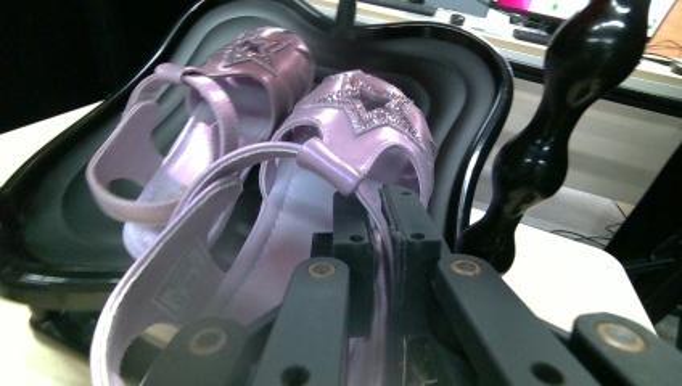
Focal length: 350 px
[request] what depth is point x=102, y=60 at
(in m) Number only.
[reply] 1.217
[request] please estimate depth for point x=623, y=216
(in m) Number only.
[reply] 1.510
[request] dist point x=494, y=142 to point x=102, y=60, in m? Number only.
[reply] 1.429
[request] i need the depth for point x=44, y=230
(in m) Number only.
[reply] 0.202
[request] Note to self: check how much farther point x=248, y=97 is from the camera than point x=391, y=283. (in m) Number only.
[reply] 0.133
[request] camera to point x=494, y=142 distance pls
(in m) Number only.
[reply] 0.231
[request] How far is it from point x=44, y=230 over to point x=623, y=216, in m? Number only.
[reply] 1.925
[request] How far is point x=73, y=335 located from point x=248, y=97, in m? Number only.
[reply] 0.214
